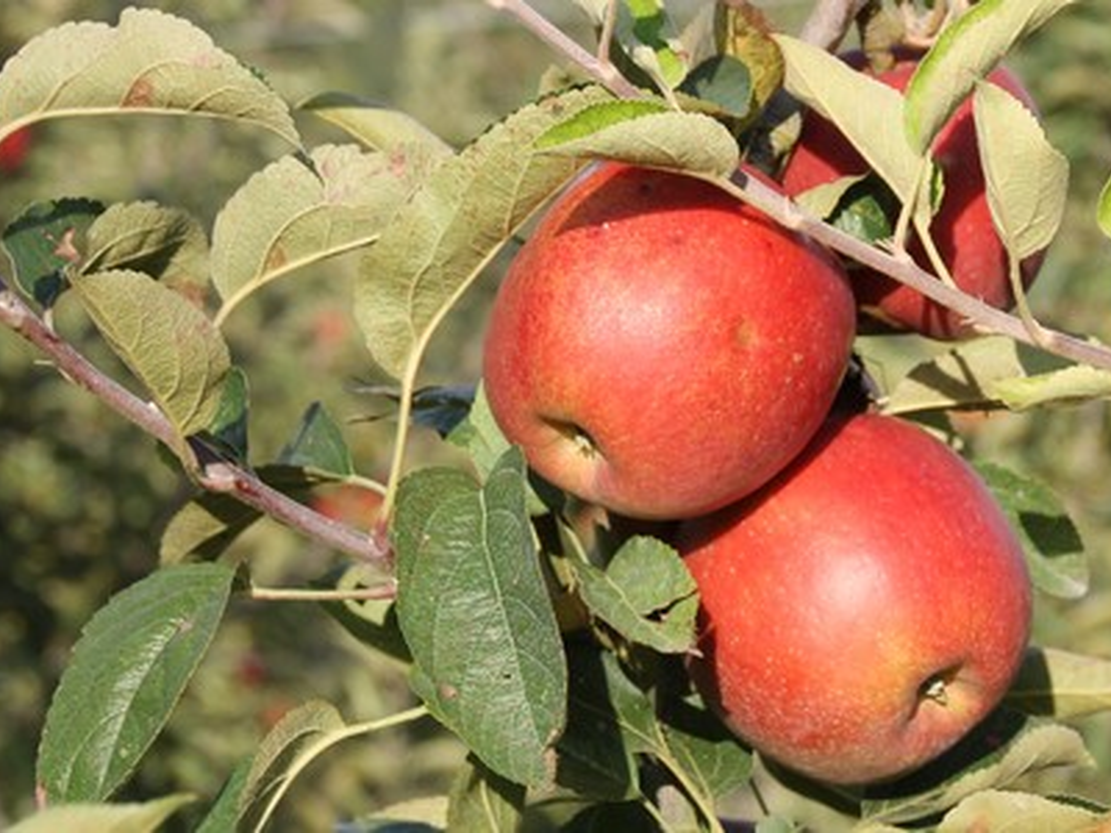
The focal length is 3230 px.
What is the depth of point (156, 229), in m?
0.690
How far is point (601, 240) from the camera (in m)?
0.665
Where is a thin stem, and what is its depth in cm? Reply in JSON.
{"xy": [320, 595], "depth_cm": 68.5}
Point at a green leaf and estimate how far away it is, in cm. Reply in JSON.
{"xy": [481, 615], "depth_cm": 63.7}
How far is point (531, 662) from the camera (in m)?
0.629
